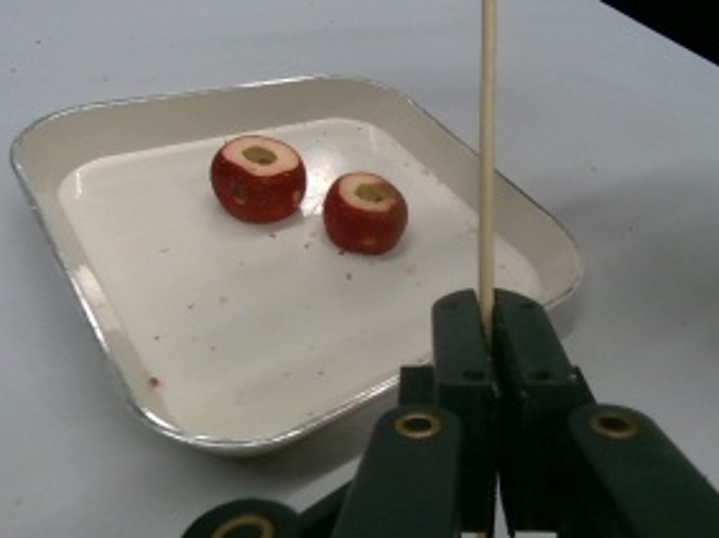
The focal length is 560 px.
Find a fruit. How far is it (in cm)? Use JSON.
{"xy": [258, 169], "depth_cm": 18.1}
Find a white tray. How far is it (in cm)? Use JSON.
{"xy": [258, 327], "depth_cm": 16.3}
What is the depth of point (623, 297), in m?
0.21
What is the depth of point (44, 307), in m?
0.15
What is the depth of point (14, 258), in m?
0.16
